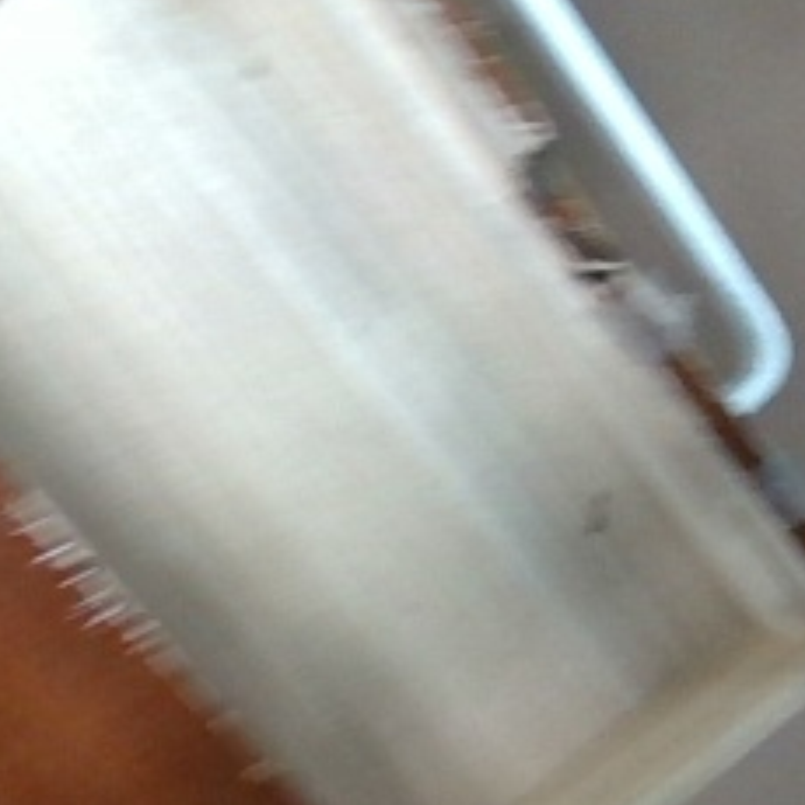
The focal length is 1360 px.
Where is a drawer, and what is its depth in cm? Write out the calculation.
Position in the image: (134, 124)
Edge pixels: (26, 534), (526, 180)
Size in pixels = √((526 - 26)² + (534 - 180)²) = 613 px
True size ≈ 16.3 cm
Distance from the camera = focal length × true size / size in pixels = 1360 × 16.3 / 613 = 36.2 cm
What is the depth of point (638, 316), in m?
0.363
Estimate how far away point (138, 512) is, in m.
0.418
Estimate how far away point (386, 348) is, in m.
0.421
